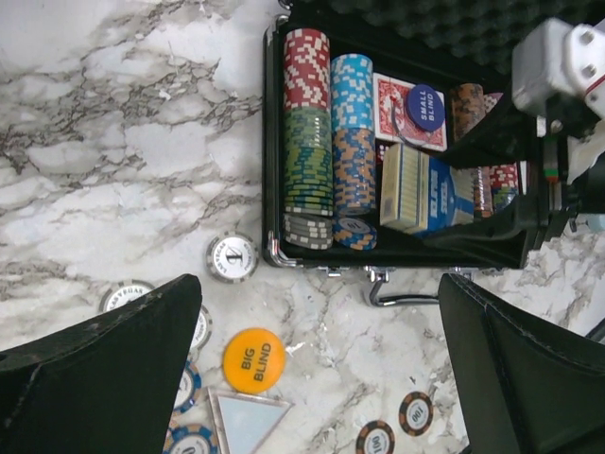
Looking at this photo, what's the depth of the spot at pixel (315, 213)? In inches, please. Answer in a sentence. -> Relative to the camera, the spot at pixel (315, 213) sits at a depth of 12.2 inches.
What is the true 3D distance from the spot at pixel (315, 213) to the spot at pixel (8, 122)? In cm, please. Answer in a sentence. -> The distance of the spot at pixel (315, 213) from the spot at pixel (8, 122) is about 20.9 centimetres.
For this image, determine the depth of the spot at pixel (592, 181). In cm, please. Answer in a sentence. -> From the viewpoint of this photo, the spot at pixel (592, 181) is 23.7 centimetres away.
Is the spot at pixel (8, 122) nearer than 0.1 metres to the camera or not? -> no
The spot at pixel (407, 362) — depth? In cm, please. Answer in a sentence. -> The estimated depth of the spot at pixel (407, 362) from the camera is 38.1 centimetres.
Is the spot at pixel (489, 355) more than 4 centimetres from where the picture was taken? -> yes
